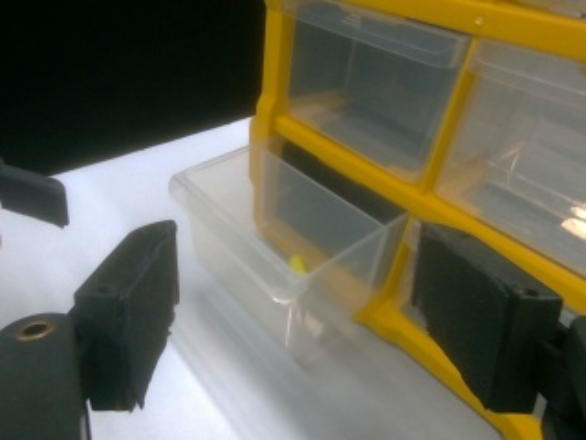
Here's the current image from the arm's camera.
Question: How much extra depth does the surface at (x=511, y=156) have over the surface at (x=132, y=330)? No need to be exact.
Answer: ~0.13 metres.

Question: How far do you reckon the drawer at pixel (x=284, y=241) is from the surface at (x=141, y=134)? No need to be exact.
Answer: ~0.26 metres.

Question: Could you estimate how far the drawer at pixel (x=284, y=241) is from the camera? No need to be exact.
Answer: ~0.32 metres.

Question: Is the surface at (x=411, y=164) or the surface at (x=96, y=391) the nearer one?
Answer: The surface at (x=96, y=391).

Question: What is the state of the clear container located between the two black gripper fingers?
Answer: Pulled open

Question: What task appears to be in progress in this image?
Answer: Manipulating a storage drawer

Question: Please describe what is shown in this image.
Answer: Two black gripper fingers are positioned around an open transparent drawer of a yellow-framed storage unit standing on a white surface.

